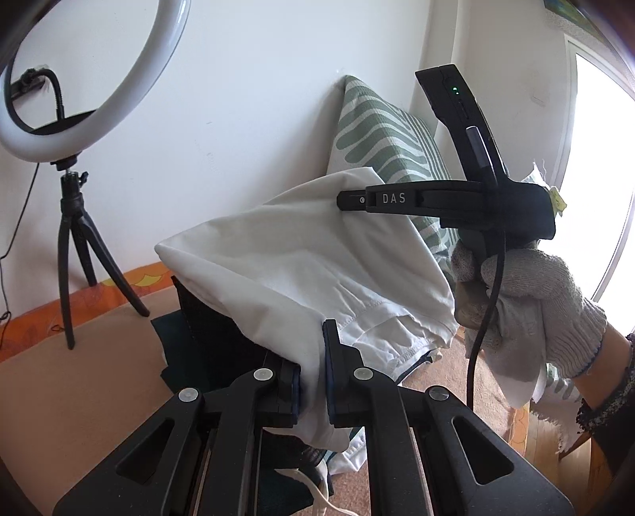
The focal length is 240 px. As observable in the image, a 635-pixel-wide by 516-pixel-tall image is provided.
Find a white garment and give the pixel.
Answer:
(301, 262)

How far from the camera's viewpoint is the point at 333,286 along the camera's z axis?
0.150 m

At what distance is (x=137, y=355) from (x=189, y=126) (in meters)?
0.278

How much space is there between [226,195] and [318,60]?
31.6cm

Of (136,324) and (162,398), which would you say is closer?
(162,398)

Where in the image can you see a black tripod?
[75,222]

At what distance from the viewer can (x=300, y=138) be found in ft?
1.421

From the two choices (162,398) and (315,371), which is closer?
(315,371)

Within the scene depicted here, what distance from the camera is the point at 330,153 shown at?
1.754 ft

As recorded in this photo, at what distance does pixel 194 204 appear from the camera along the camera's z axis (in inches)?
12.59

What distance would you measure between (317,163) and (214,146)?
269mm

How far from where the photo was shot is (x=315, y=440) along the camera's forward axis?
93 millimetres

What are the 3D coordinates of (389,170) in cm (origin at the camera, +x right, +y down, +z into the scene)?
(16.8, -20.4, 49.1)

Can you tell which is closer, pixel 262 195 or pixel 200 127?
pixel 200 127

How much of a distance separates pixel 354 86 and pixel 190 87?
15.49 inches

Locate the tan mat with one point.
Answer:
[72,380]

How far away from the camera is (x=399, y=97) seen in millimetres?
674

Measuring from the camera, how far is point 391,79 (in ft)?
1.892

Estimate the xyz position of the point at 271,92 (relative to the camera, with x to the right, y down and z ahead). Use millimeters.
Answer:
(-68, -275, 318)

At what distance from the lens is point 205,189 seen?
32.3 centimetres
